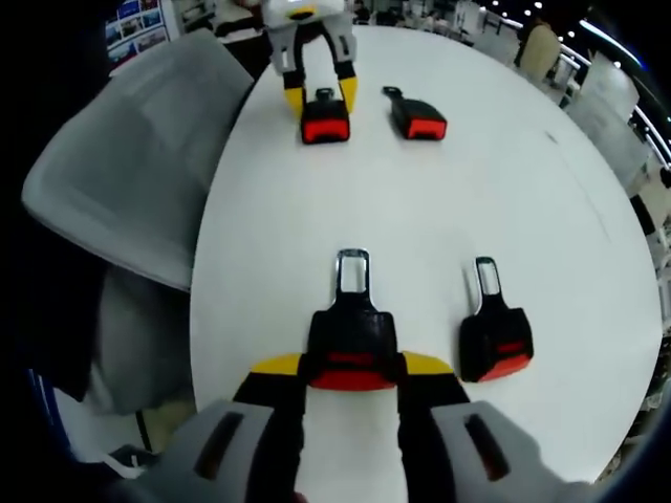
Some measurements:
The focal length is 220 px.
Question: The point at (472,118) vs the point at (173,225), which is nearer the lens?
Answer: point at (173,225)

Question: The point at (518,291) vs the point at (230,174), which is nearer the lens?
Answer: point at (518,291)

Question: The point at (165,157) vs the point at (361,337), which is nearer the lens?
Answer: point at (361,337)

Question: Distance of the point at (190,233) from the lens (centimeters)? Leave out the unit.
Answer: 17.9

